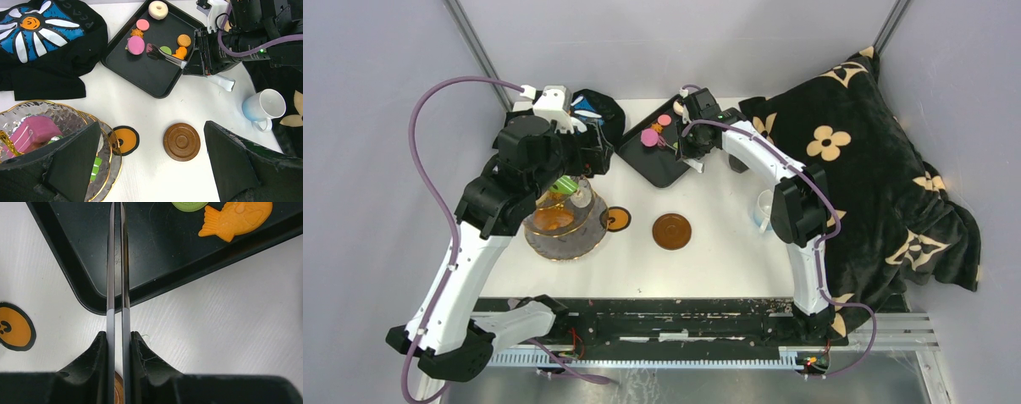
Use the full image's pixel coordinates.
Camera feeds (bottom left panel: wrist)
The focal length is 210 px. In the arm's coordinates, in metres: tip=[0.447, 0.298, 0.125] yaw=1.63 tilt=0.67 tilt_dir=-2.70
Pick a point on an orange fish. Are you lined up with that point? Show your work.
Orange fish: pixel (238, 216)
Spot straight below the gripper: (145, 302)
Error right in the picture ≈ 0.085 m
Error up in the picture ≈ 0.090 m
Picture right, in the arm's axes = (cos(yaw), sin(yaw)) = (cos(1.63), sin(1.63)) = (-0.059, 0.998)
Picture up, in the arm's axes = (-sin(yaw), cos(yaw)) = (-0.998, -0.059)
Move = error right · picture right + error up · picture up = 0.085 · (-0.059, 0.998) + 0.090 · (-0.998, -0.059) = (-0.095, 0.080) m
Target = tip + move = (0.447, 0.298) + (-0.095, 0.080) = (0.352, 0.378) m
Distance to move = √((-0.095)² + 0.080²) = 0.124 m
Lined up (within 0.02 m)? 0.124 ≥ 0.02, so no
